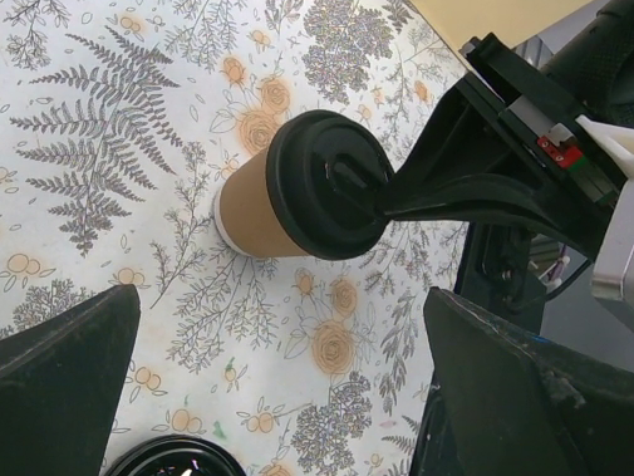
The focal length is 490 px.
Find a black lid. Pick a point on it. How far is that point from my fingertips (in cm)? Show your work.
Where the fingertips would meet: at (281, 299), depth ≈ 14.9 cm
Black lid: at (328, 166), depth ≈ 27.3 cm
Forward = object depth - fingertip depth = 27.3 - 14.9 = 12.4 cm
Right of the fingertips ≈ 2.4 cm
Down from the fingertips ≈ -5.8 cm
Total distance = √(forward² + right² + down²) = √(12.4² + 2.4² + (-5.8)²) = 13.9 cm
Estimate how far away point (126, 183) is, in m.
0.32
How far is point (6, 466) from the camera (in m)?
0.08
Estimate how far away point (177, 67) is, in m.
0.36
